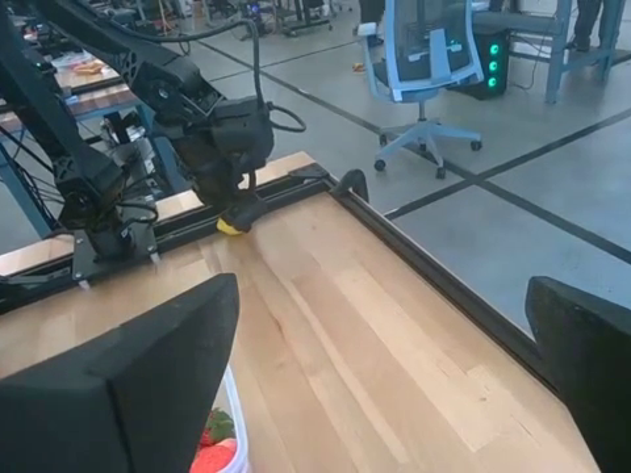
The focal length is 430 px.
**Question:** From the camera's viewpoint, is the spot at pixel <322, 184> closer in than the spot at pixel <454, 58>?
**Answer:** yes

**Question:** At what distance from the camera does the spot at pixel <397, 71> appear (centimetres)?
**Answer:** 240.8

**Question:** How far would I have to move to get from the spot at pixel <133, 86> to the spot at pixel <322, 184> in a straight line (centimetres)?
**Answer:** 37.3

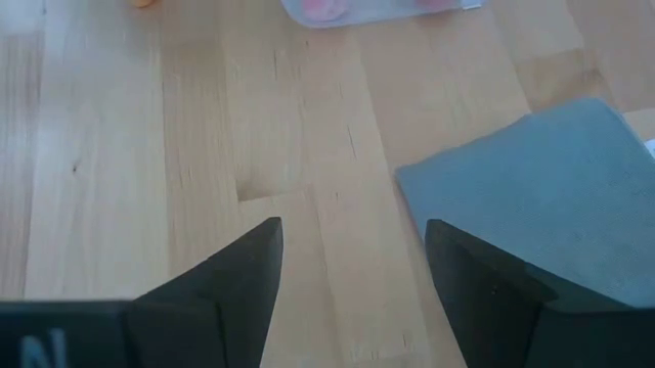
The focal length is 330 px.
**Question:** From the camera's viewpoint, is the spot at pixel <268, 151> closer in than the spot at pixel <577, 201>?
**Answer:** no

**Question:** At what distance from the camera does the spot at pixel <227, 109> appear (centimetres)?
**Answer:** 21.9

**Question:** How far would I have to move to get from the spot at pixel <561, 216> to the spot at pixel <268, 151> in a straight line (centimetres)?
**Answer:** 16.3

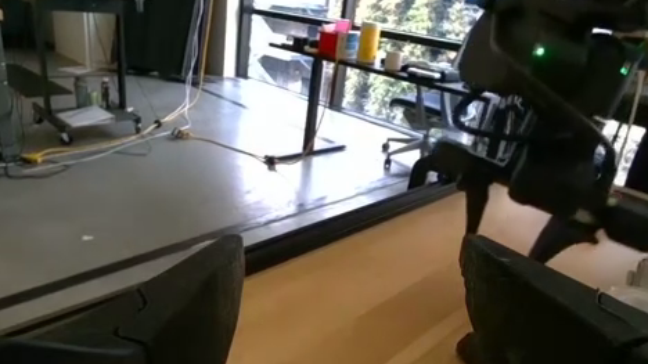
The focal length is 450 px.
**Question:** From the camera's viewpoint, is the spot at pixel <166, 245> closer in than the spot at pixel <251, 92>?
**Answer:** yes

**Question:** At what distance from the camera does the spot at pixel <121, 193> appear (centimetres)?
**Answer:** 229.3

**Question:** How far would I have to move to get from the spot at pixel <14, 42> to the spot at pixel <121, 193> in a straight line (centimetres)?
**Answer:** 227.8

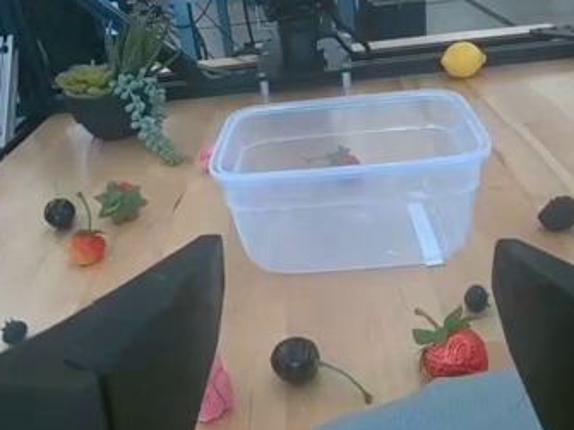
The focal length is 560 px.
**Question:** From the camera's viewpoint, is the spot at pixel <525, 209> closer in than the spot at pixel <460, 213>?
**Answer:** no

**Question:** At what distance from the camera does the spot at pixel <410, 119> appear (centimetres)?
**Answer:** 39.8

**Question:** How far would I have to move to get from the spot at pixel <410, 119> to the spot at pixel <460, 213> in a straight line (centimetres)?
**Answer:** 9.6

